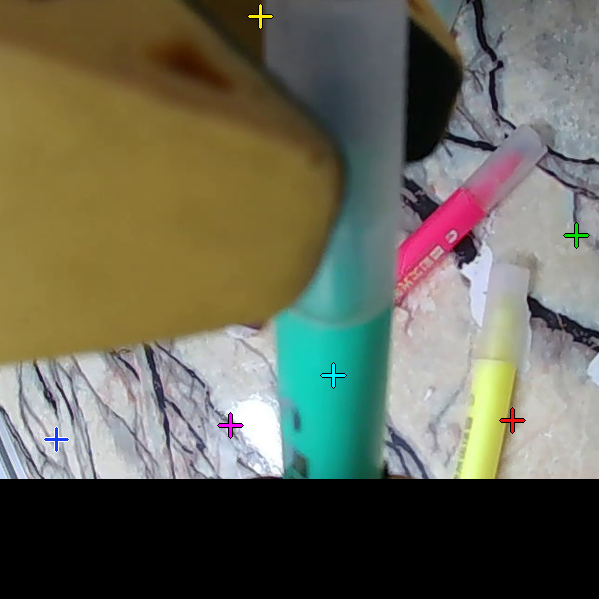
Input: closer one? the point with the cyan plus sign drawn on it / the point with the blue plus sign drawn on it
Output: The point with the cyan plus sign drawn on it is the nearer one.
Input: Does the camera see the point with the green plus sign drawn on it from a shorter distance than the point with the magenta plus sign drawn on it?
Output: yes
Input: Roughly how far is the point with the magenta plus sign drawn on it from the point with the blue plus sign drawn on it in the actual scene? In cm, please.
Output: It's about 11.9 cm.
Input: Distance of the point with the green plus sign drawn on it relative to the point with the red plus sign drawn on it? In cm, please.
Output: ~7.3 cm
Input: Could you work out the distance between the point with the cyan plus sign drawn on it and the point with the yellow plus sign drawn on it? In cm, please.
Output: About 4.9 cm, straight-line.
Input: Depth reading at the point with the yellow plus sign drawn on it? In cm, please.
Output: I'd say 8.2 cm.
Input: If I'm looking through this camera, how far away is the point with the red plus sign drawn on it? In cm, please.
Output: Looks like 21.4 cm.
